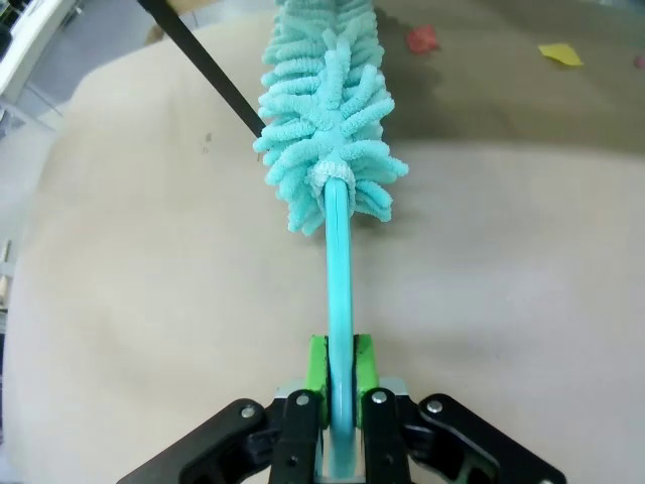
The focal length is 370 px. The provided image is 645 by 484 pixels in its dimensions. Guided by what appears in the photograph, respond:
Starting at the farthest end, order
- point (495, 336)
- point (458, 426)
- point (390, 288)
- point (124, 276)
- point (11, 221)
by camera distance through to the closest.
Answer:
point (11, 221)
point (124, 276)
point (390, 288)
point (495, 336)
point (458, 426)

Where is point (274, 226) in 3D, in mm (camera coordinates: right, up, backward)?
(-33, 18, -263)

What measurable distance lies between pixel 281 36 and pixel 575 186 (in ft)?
0.685

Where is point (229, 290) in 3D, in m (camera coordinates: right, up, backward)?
(-0.067, -0.029, -0.261)

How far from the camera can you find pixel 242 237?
0.269m

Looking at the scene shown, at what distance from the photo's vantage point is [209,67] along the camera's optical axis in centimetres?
16.4

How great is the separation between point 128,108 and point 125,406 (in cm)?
32.7

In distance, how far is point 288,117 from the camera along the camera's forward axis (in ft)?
0.517

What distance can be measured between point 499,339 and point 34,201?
1.838 ft

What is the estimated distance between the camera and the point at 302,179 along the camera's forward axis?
158 mm

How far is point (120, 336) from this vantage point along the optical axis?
11.15 inches

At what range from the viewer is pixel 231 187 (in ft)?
0.936

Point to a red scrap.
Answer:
(422, 39)

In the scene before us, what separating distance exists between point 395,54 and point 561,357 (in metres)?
0.263

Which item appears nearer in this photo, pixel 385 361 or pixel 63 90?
pixel 385 361

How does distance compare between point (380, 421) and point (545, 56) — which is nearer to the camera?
point (380, 421)

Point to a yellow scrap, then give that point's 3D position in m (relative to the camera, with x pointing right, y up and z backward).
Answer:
[560,51], at (0.204, 0.169, -0.227)

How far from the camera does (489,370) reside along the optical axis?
19.4cm

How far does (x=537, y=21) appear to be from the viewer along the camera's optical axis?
24.2 centimetres
